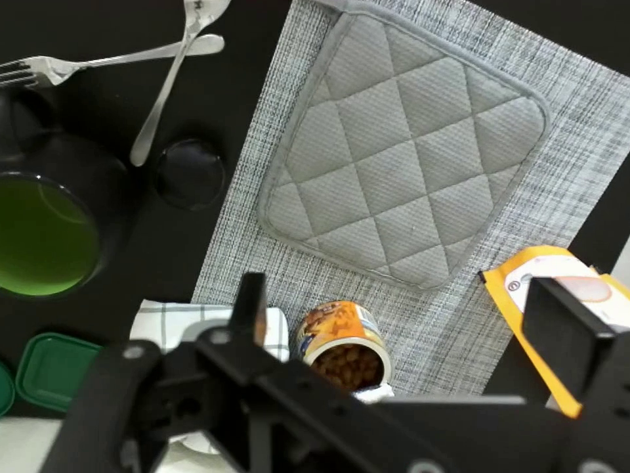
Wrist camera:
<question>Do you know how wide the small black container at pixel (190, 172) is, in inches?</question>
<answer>2.1 inches</answer>
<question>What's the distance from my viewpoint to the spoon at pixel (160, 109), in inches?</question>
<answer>14.9 inches</answer>
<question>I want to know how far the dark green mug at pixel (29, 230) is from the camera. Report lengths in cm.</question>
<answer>35.4 centimeters</answer>
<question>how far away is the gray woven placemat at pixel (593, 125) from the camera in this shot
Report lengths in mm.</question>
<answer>416 millimeters</answer>
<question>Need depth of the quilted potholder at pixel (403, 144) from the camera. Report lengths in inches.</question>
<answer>15.8 inches</answer>
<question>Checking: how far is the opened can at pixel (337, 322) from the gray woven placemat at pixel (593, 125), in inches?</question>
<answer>11.1 inches</answer>
